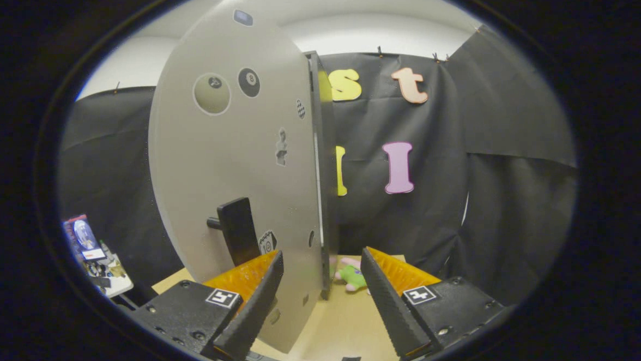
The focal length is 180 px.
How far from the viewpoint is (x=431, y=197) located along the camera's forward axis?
85.2 centimetres

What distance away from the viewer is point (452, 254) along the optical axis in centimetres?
81.7

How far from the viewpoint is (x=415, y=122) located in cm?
80.5

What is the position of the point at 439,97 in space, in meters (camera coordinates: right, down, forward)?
(0.698, -0.557, 0.729)

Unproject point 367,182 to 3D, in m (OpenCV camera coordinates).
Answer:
(0.253, 0.015, 0.932)

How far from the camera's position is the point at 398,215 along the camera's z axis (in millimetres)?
919

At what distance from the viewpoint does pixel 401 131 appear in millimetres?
840

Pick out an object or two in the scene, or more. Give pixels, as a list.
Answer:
- grey shoe cabinet door (233, 147)
- small white table (119, 284)
- black handle (236, 229)

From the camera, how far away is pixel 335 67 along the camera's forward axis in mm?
854

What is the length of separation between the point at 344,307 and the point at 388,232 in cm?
58.8

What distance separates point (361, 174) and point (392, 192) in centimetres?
21.1

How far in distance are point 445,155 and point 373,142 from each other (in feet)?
1.441

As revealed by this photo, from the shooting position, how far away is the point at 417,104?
0.782 m

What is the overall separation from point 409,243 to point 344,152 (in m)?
0.751

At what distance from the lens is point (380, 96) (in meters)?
0.828
